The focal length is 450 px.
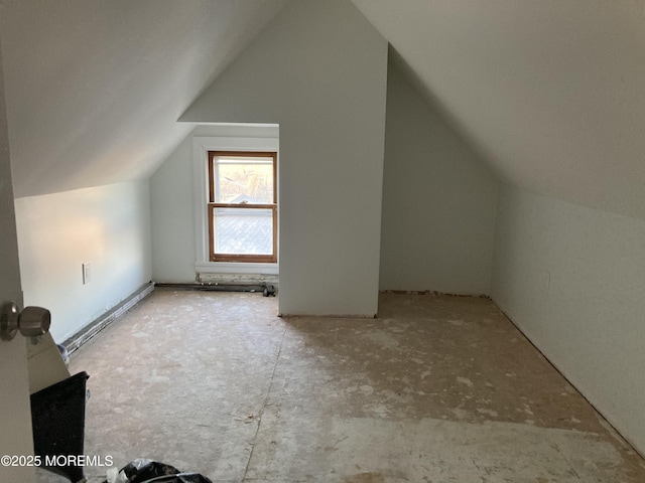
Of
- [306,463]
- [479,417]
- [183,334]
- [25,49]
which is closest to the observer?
[25,49]

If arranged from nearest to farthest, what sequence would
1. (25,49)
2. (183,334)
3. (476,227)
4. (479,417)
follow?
(25,49), (479,417), (183,334), (476,227)

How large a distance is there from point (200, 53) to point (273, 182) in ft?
5.60

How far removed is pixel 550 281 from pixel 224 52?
2571 mm

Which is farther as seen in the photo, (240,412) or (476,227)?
(476,227)

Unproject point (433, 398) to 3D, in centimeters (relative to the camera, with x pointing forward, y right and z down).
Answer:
(235, 59, 83)

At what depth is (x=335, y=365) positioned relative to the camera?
2705 millimetres

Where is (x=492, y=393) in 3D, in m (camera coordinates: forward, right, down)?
(2.41, 0.92, 0.82)

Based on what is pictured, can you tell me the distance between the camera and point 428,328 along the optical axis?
333 cm

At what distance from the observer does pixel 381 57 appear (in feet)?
10.4

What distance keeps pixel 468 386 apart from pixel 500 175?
1.95m

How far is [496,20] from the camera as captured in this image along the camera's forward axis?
157 centimetres

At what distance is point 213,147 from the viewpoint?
4.07m

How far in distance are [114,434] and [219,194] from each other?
2.55 meters

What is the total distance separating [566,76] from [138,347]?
2757 millimetres

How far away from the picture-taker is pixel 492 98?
222 cm

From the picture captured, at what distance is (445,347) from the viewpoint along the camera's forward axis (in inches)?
118

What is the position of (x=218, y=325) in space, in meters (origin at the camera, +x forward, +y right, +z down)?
(3.32, -0.78, 0.63)

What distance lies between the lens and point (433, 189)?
4070 millimetres

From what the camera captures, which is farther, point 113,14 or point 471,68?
point 471,68

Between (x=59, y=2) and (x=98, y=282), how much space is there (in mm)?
2344

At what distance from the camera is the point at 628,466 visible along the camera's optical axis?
1.86 metres
